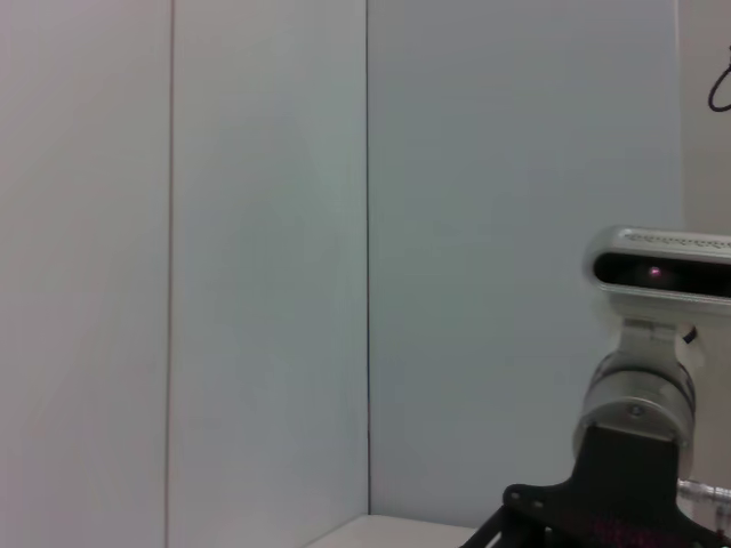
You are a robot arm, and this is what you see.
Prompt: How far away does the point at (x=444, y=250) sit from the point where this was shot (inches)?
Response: 33.4 inches.

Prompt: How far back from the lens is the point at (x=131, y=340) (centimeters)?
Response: 52.5 centimeters.

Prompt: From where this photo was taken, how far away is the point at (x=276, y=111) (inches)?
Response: 27.5 inches.

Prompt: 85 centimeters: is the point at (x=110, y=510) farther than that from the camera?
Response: No.

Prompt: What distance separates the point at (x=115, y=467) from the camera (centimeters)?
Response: 52.0 centimeters.

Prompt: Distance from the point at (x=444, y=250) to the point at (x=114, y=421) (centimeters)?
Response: 46.1 centimeters.

